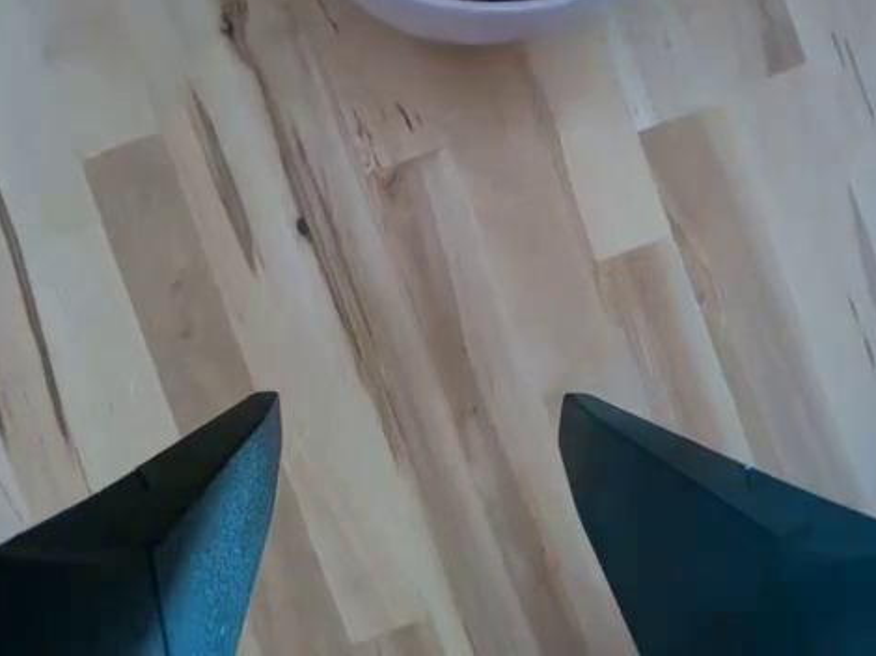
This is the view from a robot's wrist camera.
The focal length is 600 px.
**Along the approach direction, how far must the gripper still advance to reach the white bowl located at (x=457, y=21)? No need to be exact.**
6 inches in the pointing direction.

**In the wrist camera image, what side-to-side and up-down translation aligns the tool tip with the white bowl? No need to be exact.**
I'd say 1 inch to the right and 3 inches up.

